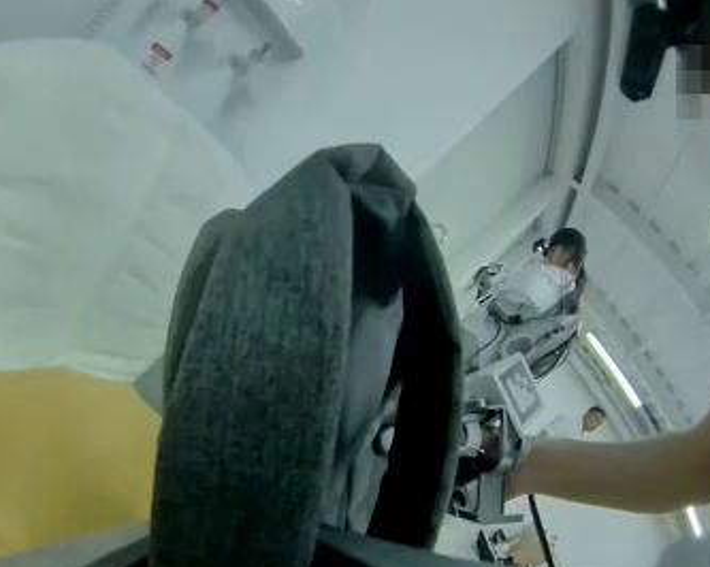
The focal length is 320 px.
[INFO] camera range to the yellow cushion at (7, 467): 13.1 centimeters
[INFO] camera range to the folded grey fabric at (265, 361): 6.8 centimeters
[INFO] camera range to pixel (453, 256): 287.8 centimeters
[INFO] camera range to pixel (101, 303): 31.1 centimeters
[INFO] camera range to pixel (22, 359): 22.9 centimeters
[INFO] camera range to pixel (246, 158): 91.4 centimeters
